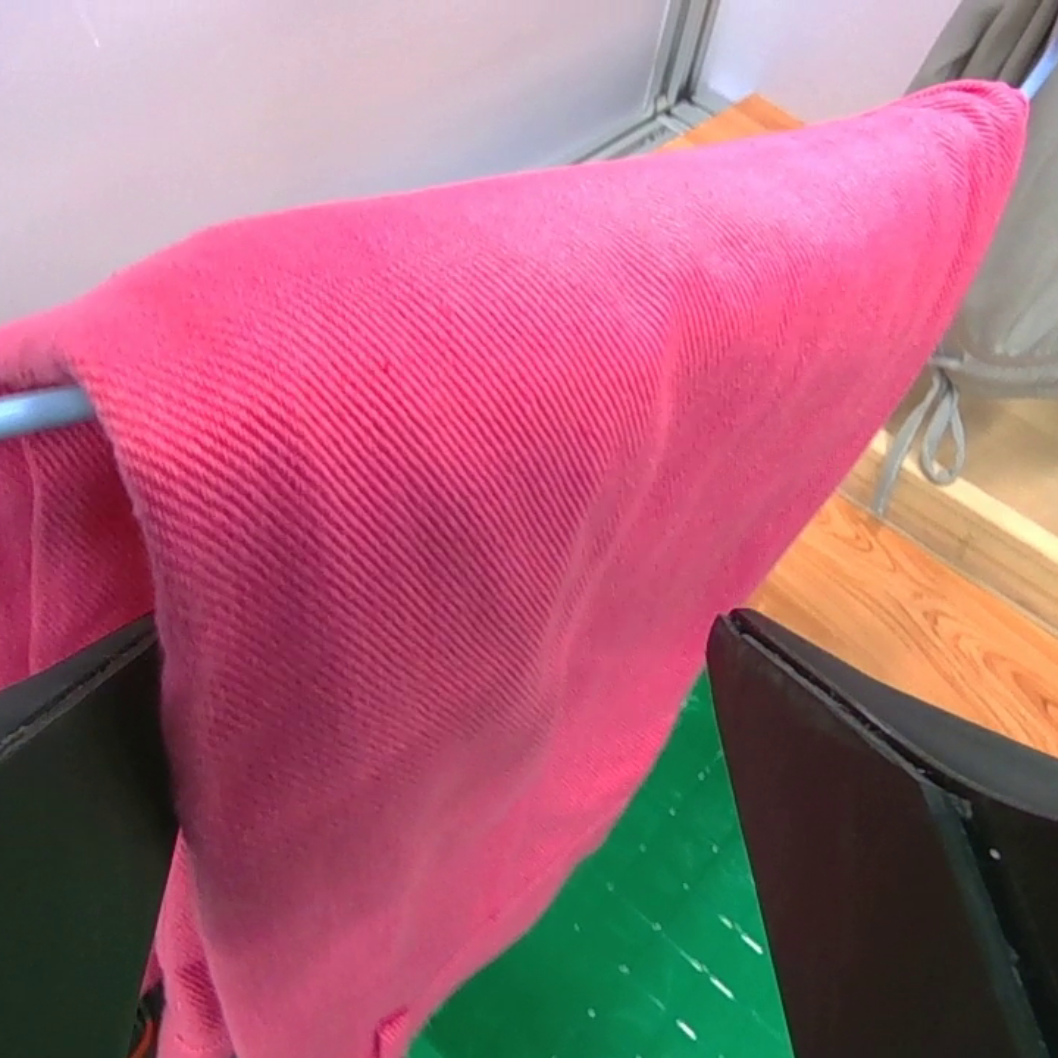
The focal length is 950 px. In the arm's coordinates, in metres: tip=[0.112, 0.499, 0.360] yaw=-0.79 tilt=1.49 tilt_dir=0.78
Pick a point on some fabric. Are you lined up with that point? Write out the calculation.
Fabric: pixel (497, 401)
Going straight down, the gripper lands at: (458, 634)
Gap right in the picture ≈ 0.003 m
Gap up in the picture ≈ 0.009 m
Picture right, in the arm's axes = (cos(yaw), sin(yaw)) = (cos(-0.79), sin(-0.79)) = (0.704, -0.710)
Picture up, in the arm's axes = (-sin(yaw), cos(yaw)) = (0.710, 0.704)
Move = gap right · picture right + gap up · picture up = 0.003 · (0.704, -0.710) + 0.009 · (0.710, 0.704) = (0.009, 0.004) m
Target = tip + move = (0.112, 0.499) + (0.009, 0.004) = (0.121, 0.503) m
Length of the move = √(0.009² + 0.004²) = 0.010 m
Lined up (within 0.02 m)? 0.010 < 0.02, so yes
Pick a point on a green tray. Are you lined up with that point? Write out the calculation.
Green tray: pixel (634, 979)
Going straight down, the gripper lands at: (458, 634)
Gap right in the picture ≈ 0.090 m
Gap up in the picture ≈ 0.006 m (as if seen from straight overhead; perspective puts the point's pixel below the landing spot)
Picture right, in the arm's axes = (cos(yaw), sin(yaw)) = (cos(-0.79), sin(-0.79)) = (0.704, -0.710)
Picture up, in the arm's axes = (-sin(yaw), cos(yaw)) = (0.710, 0.704)
Move = gap right · picture right + gap up · picture up = 0.090 · (0.704, -0.710) + 0.006 · (0.710, 0.704) = (0.068, -0.060) m
Target = tip + move = (0.112, 0.499) + (0.068, -0.060) = (0.180, 0.439) m
Length of the move = √(0.068² + (-0.060)²) = 0.091 m
Lined up (within 0.02 m)? 0.091 ≥ 0.02, so no
